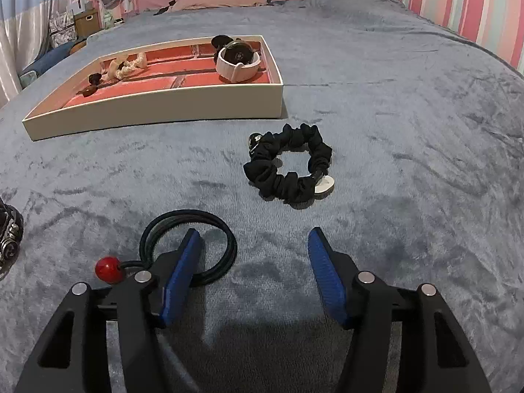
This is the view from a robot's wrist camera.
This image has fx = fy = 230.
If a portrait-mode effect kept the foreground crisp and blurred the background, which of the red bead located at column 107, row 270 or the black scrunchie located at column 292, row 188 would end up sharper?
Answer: the red bead
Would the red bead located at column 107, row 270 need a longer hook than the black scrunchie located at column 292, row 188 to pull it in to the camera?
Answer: no
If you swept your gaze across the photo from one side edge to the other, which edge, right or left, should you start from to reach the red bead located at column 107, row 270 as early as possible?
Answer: left
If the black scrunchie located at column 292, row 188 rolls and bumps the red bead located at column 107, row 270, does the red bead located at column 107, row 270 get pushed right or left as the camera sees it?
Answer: left
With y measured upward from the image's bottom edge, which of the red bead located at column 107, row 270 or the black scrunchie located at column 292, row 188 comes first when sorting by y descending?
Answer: the black scrunchie
